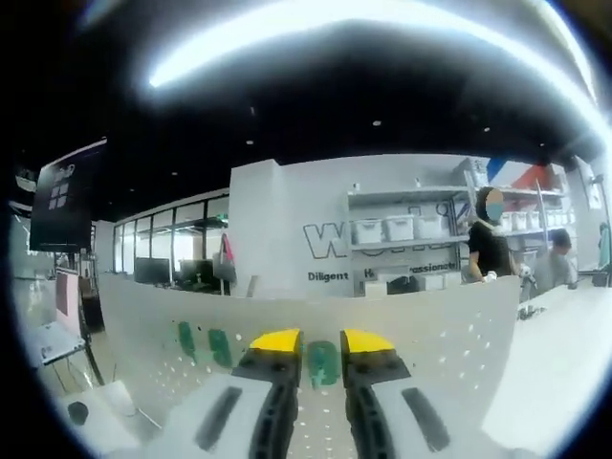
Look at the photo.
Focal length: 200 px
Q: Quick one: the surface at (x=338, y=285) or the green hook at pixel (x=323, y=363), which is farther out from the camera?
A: The surface at (x=338, y=285).
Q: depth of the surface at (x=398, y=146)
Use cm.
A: Approx. 256.3 cm.
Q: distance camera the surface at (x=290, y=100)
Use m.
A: Approx. 1.817 m.
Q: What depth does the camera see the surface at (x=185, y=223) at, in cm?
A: Approx. 377.3 cm.
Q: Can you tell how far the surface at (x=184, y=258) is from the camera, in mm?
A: Approx. 3636 mm.
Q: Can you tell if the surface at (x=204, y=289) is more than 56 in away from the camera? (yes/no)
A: Yes.
